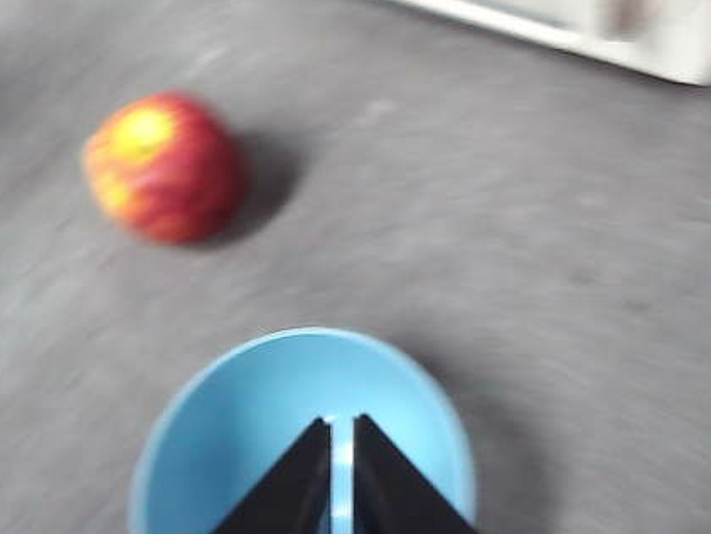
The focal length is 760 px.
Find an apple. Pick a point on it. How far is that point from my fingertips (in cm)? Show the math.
Where the fingertips would meet: at (344, 439), depth ≈ 12.3 cm
Apple: at (160, 165), depth ≈ 35.2 cm
Forward = object depth - fingertip depth = 35.2 - 12.3 = 22.9 cm
Right of the fingertips ≈ -8.3 cm
Down from the fingertips ≈ -7.2 cm
Straight-line distance = sqrt(forward^2 + right^2 + down^2) = sqrt(22.9^2 + (-8.3)^2 + (-7.2)^2) = 25.4 cm
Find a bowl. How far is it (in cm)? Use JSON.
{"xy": [241, 428], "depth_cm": 31.4}
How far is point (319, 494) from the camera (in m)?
0.097
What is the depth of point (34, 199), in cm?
44.9
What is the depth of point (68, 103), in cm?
48.4
